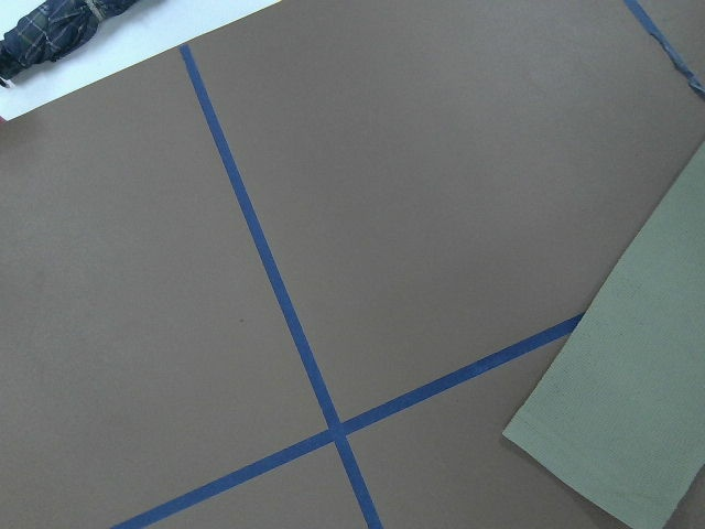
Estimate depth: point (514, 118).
Approximately 45.3 cm.
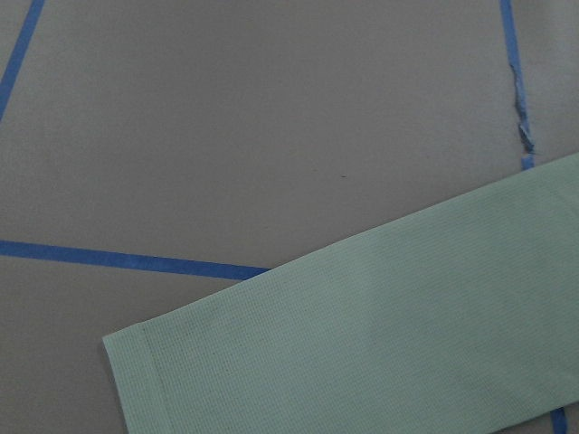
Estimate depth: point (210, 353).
Approximately 27.5 cm.
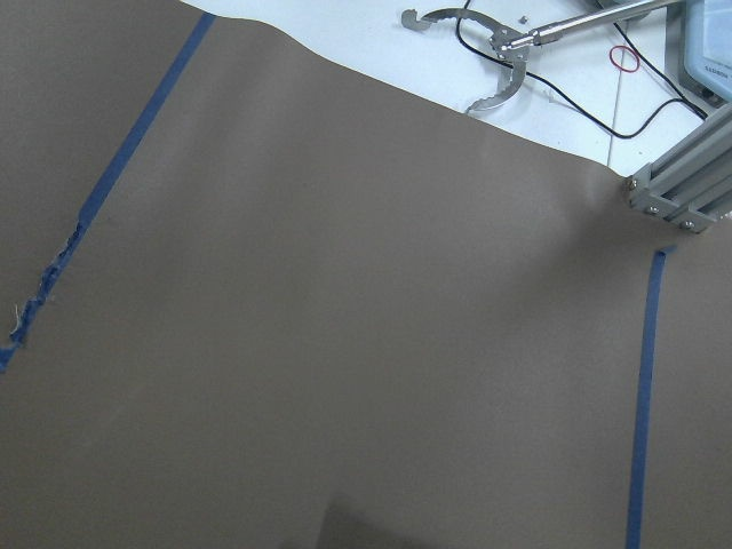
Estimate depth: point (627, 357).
Approximately 38.4 cm.
